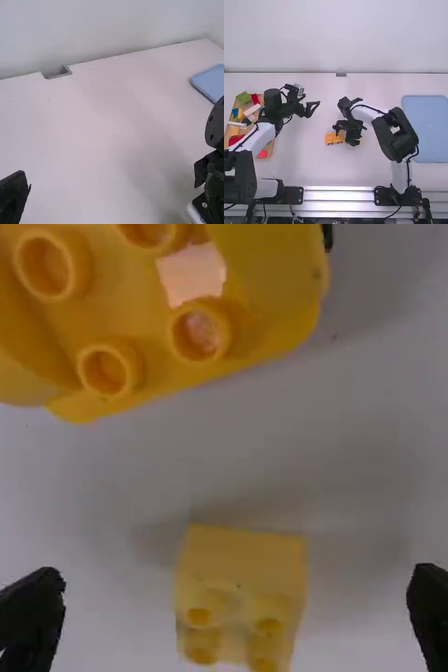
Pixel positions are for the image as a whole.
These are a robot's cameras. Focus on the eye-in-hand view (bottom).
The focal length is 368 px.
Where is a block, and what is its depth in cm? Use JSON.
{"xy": [242, 592], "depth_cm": 8.4}
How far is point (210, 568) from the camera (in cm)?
8.7
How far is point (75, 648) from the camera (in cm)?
14.5
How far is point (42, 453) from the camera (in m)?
0.096
